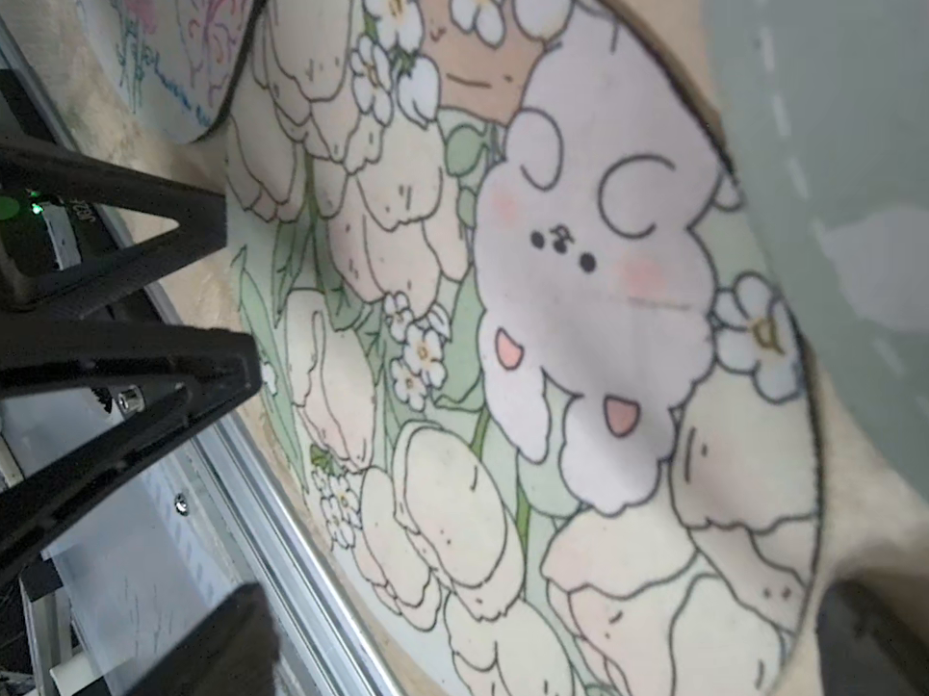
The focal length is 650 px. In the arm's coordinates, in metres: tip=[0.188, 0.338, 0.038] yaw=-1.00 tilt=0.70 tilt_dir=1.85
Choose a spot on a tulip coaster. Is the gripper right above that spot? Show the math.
Tulip coaster: pixel (536, 396)
Spot straight below the gripper: (660, 520)
Gap right in the picture ≈ -0.029 m
Gap up in the picture ≈ 0.014 m
Picture right, in the arm's axes = (cos(yaw), sin(yaw)) = (cos(-1.00), sin(-1.00)) = (0.540, -0.841)
Picture up, in the arm's axes = (-sin(yaw), cos(yaw)) = (0.841, 0.540)
Move = gap right × picture right + gap up × picture up = -0.029 × (0.540, -0.841) + 0.014 × (0.841, 0.540) = (-0.004, 0.032) m
Goal = tip + move = (0.188, 0.338) + (-0.004, 0.032) = (0.184, 0.370) m
Length of the move = √((-0.004)² + 0.032²) = 0.032 m
Lined up (within 0.02 m)? 0.032 ≥ 0.02, so no
